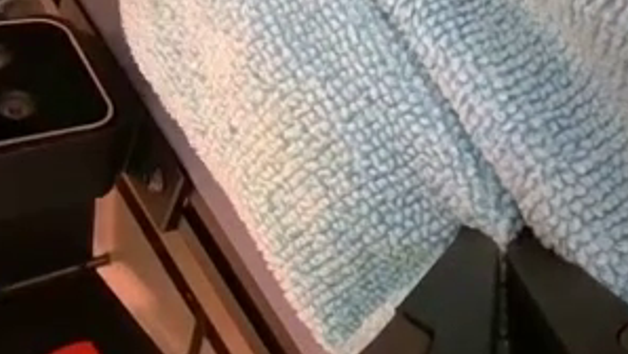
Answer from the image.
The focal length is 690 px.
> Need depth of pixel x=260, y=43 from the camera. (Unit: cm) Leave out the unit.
12.7
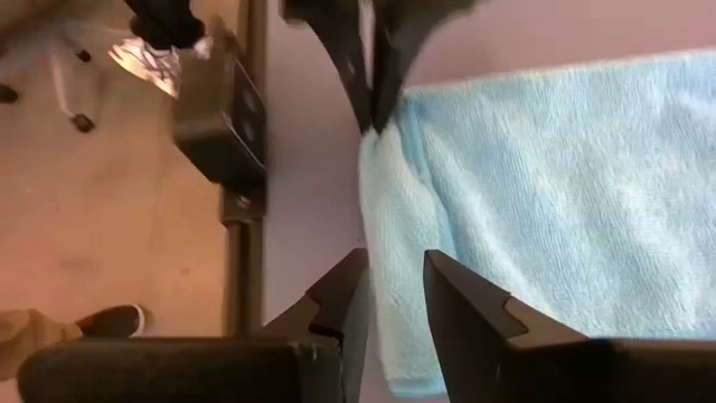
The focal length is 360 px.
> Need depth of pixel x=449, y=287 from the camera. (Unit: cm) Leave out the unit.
8.1
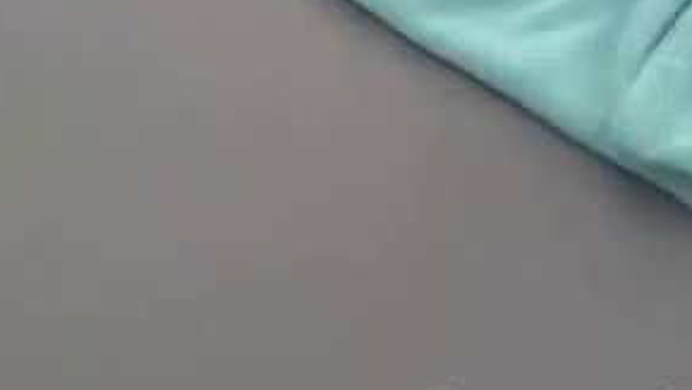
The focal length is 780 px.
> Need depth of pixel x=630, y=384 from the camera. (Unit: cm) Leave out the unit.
26.4
